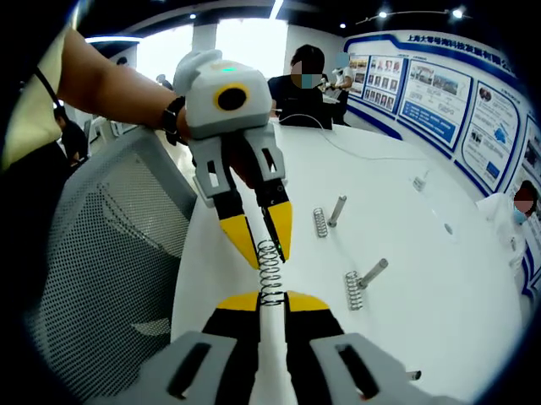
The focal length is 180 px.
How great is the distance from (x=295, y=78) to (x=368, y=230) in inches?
36.32

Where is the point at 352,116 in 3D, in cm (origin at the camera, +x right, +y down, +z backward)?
(181.1, -213.6, -340.3)

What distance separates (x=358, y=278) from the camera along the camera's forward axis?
21.1 centimetres

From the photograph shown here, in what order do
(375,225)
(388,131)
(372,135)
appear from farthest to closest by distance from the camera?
1. (388,131)
2. (372,135)
3. (375,225)

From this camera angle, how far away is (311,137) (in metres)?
0.582

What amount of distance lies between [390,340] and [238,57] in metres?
4.968

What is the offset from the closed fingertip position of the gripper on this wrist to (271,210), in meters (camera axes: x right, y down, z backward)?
(-0.005, -0.060, -0.018)

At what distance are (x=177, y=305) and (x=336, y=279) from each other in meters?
0.201

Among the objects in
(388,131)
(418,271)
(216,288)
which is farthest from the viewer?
(388,131)

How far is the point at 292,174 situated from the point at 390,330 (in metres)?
0.345

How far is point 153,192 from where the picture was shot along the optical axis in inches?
9.11

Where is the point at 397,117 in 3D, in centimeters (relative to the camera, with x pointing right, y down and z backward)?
(200.0, -146.8, -206.3)

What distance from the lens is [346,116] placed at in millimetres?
3676

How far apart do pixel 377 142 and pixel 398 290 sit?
2.315 ft

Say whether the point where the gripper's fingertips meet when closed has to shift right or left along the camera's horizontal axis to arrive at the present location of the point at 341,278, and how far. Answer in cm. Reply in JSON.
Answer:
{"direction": "right", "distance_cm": 8.6}

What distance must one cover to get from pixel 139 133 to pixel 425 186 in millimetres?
756

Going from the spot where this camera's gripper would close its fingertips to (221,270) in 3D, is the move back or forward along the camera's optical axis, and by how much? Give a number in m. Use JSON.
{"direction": "forward", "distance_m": 0.082}

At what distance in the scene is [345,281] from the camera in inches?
8.17

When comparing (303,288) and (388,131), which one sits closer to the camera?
(303,288)

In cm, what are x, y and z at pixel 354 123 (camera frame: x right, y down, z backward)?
(182.8, -191.8, -337.2)

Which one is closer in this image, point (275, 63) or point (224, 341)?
point (224, 341)

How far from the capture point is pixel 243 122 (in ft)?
0.481

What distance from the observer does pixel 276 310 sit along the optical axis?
0.178 meters

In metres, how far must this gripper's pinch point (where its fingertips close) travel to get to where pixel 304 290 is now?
0.087

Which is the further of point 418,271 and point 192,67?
point 418,271

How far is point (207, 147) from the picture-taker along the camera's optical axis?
148 mm

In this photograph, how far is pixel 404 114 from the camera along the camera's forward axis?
1891 millimetres
